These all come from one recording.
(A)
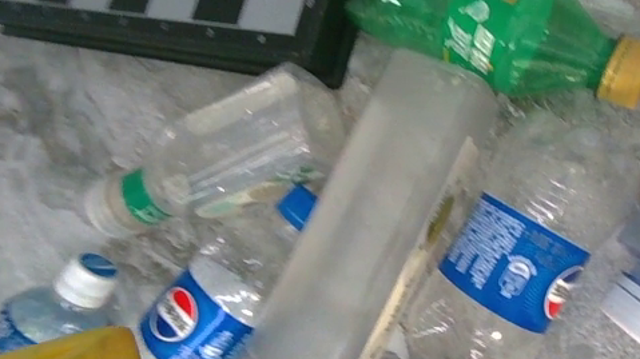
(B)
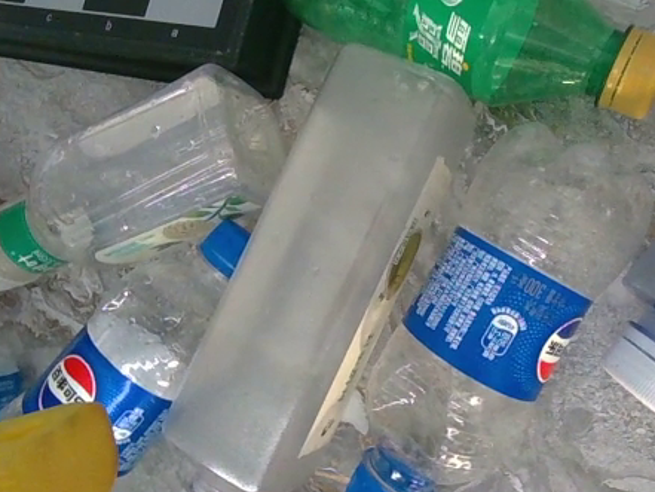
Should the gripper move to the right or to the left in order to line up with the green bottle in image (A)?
right
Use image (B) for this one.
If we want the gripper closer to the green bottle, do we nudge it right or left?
right
